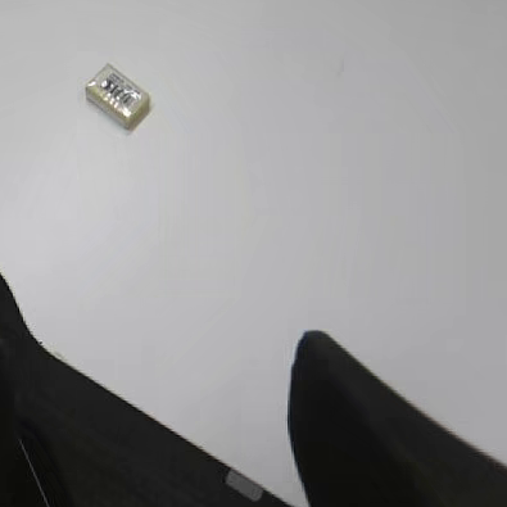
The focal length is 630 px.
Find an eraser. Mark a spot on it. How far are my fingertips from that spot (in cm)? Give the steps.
Where the fingertips would meet: pixel (155, 385), depth ≈ 12.1 cm
Eraser: pixel (117, 94), depth ≈ 35.1 cm
Ahead = object depth − fingertip depth = 35.1 − 12.1 = 23.0 cm
Right of the fingertips ≈ -2.4 cm
Down from the fingertips ≈ -11.4 cm
Total distance = √(ahead² + right² + down²) = √(23.0² + (-2.4)² + (-11.4)²) = 25.8 cm
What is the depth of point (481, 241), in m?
0.352
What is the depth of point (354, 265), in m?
0.344
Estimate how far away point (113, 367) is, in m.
0.323
